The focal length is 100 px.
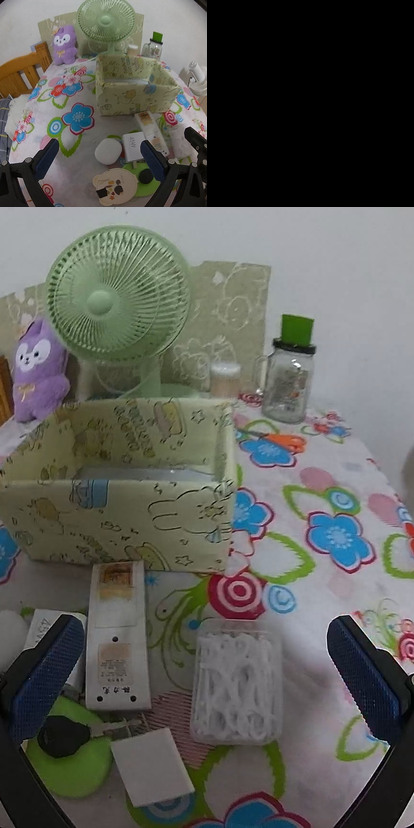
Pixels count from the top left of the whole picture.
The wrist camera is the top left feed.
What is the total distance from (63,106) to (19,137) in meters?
0.171

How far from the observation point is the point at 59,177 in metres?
0.141

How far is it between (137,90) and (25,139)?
302 millimetres

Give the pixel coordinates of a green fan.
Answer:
(106,23)

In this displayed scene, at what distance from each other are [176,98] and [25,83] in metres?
0.948

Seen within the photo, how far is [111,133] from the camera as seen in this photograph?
0.211m

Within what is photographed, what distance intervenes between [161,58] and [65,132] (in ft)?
2.437

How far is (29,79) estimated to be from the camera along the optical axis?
0.555 m

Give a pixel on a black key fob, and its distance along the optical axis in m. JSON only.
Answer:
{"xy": [145, 176], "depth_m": 0.132}

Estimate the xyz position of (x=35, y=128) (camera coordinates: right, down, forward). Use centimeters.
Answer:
(-18.9, 6.5, 21.6)

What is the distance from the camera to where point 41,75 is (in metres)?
0.578

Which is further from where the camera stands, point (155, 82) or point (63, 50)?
point (63, 50)

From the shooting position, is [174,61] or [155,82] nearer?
[155,82]

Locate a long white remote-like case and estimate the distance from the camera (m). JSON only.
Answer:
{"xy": [150, 130], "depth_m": 0.192}

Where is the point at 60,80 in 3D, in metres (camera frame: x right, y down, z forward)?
(-0.171, -0.094, 0.358)

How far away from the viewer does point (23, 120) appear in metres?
0.230

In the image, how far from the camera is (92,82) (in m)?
0.336

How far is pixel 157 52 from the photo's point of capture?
0.395m

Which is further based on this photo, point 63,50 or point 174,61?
point 174,61

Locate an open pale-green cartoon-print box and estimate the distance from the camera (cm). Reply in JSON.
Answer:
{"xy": [131, 89], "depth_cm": 16.8}

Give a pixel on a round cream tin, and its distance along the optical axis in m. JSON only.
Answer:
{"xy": [115, 186], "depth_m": 0.123}

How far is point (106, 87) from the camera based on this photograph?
16.4 cm
